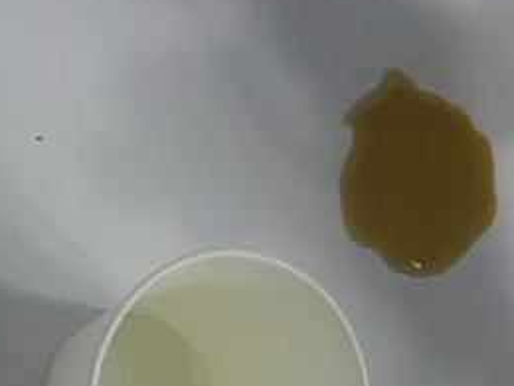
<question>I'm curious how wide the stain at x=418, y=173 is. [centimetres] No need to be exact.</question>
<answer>7 cm</answer>
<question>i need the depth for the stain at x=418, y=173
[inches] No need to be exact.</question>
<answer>14 in</answer>
